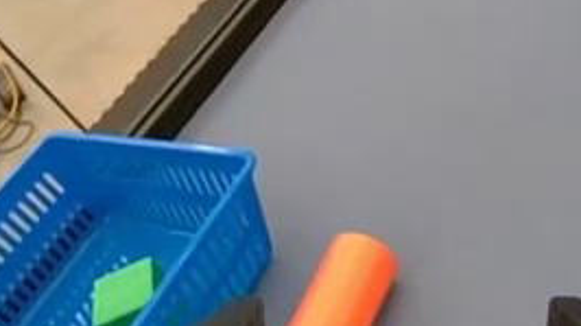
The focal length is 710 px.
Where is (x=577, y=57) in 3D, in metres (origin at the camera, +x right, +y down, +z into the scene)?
(0.147, -0.053, 0.356)

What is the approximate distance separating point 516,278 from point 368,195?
93mm

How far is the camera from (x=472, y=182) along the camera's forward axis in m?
0.32

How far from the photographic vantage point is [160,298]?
0.27 meters

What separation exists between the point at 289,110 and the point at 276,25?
0.345 ft

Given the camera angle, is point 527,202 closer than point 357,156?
Yes

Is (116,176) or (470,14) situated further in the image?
(470,14)

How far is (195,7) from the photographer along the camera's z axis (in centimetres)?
266.5

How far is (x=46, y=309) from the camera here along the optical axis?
0.38 meters

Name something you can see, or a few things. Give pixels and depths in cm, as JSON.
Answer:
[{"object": "orange-pink cylinder block", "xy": [335, 316], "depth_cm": 26.8}, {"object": "green block", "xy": [123, 289], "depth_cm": 32.2}]

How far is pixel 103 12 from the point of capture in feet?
9.85

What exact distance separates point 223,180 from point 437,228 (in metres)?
0.10

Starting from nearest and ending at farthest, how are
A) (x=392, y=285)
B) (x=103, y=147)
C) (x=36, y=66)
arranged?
(x=392, y=285), (x=103, y=147), (x=36, y=66)

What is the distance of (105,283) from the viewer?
331 millimetres

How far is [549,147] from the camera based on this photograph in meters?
0.32

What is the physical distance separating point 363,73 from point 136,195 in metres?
0.15

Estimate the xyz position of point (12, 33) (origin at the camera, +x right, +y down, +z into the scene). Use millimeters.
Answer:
(-1223, -562, 3263)

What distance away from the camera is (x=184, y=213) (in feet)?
1.22
